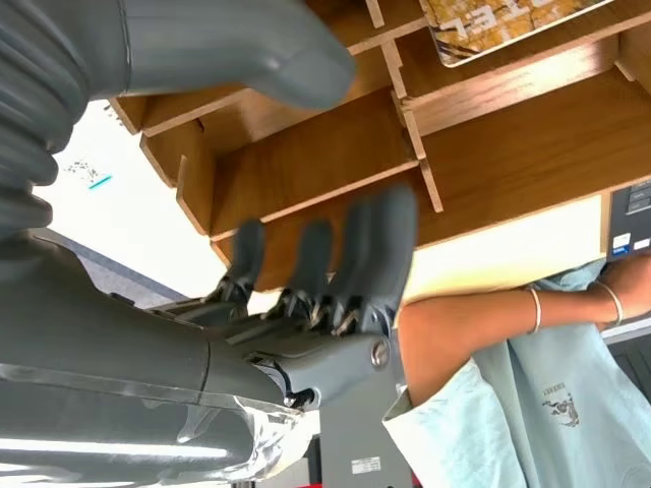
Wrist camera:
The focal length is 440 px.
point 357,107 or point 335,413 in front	Point 357,107
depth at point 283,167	8.0 inches
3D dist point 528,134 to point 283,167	4.4 inches
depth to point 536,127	7.6 inches
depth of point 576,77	7.7 inches
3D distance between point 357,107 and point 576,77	4.0 inches
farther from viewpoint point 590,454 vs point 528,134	Point 590,454
